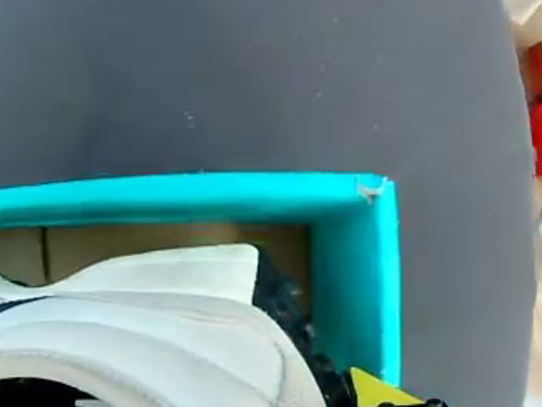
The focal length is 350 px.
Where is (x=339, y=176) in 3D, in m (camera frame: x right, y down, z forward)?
(0.024, -0.010, 0.122)

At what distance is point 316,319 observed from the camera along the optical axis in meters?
0.236

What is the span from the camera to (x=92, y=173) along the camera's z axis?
251 mm

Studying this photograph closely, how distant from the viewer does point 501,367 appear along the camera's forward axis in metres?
0.268

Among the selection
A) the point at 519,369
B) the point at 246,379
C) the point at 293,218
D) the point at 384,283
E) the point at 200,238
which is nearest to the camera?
the point at 246,379

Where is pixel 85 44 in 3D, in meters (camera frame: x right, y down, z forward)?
(-0.167, -0.142, 0.257)

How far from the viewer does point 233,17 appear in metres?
0.268

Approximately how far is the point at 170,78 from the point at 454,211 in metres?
0.261

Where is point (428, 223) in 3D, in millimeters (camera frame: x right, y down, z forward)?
(129, 15, 270)

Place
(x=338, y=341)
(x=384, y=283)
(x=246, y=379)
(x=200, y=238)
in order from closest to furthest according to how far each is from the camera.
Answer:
(x=246, y=379) → (x=384, y=283) → (x=338, y=341) → (x=200, y=238)

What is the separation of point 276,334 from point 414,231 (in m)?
0.218

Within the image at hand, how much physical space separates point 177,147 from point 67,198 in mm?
149

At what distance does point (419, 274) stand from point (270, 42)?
22.9 centimetres

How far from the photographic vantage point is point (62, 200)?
11.5 centimetres

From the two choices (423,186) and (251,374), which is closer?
(251,374)

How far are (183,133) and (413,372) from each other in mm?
274

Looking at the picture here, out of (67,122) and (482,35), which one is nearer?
(67,122)

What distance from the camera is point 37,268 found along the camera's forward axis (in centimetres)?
23.5

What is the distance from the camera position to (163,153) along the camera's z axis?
10.12 inches

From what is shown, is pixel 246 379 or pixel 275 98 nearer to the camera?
pixel 246 379

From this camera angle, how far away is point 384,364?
0.389 ft

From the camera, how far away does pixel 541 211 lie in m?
1.083

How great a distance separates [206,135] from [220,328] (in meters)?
0.203
